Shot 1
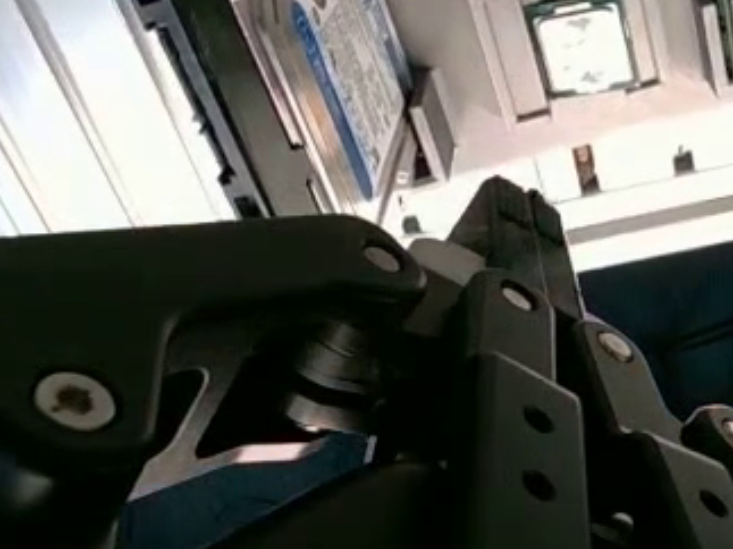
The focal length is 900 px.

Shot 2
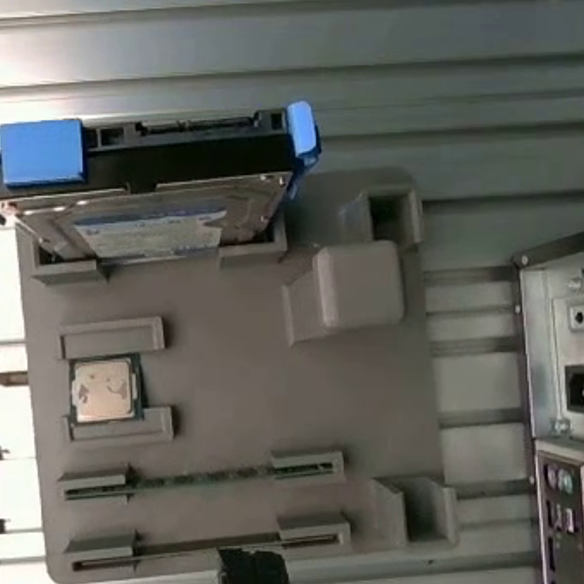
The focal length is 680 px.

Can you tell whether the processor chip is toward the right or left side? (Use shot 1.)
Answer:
right
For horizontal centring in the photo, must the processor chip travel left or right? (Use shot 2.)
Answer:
right
